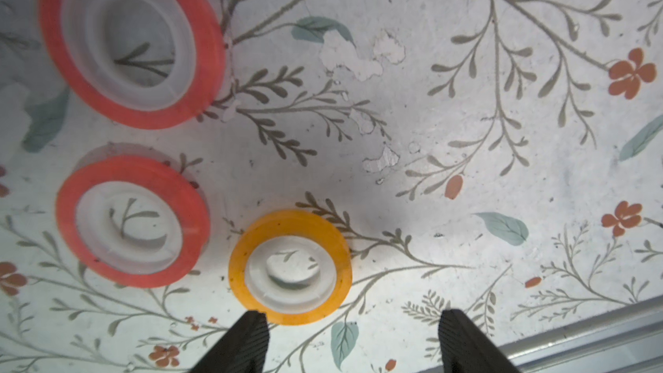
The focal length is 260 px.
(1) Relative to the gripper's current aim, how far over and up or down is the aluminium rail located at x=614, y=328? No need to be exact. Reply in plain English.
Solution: Just 147 mm to the right and 55 mm down.
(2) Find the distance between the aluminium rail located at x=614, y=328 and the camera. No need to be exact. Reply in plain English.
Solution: Somewhere near 152 mm.
